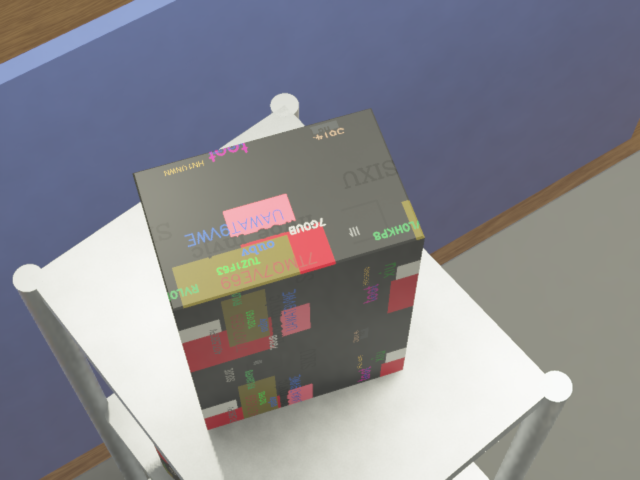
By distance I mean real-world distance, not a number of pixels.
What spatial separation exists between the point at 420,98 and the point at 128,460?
0.733 m

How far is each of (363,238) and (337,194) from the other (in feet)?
0.075

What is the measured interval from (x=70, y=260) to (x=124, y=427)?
210 millimetres

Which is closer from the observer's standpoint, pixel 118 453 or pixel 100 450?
pixel 118 453

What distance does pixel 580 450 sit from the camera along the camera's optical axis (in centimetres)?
101.7

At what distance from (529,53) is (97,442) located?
883 mm

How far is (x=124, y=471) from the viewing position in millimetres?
919

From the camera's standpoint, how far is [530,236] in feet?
3.664

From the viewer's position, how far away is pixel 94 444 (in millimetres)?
1783

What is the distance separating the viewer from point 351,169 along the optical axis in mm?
474

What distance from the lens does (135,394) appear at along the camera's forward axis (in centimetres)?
58.7

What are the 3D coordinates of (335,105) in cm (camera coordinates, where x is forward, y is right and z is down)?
(136.7, 1.9, -16.1)

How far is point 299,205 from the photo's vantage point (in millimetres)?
467

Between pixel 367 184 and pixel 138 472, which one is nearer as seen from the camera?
pixel 367 184

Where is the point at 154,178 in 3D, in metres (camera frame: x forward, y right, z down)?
(0.473, -0.069, -0.025)

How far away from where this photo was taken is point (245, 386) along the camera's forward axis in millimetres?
541
